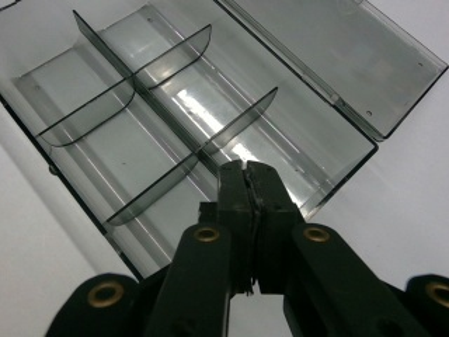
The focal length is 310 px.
Q: camera to the curved divider at (x=110, y=101) distance pls
Answer in metres.
A: 0.178
Q: Estimate the actual length of the curved divider at (x=110, y=101). Answer in metres.
A: 0.057
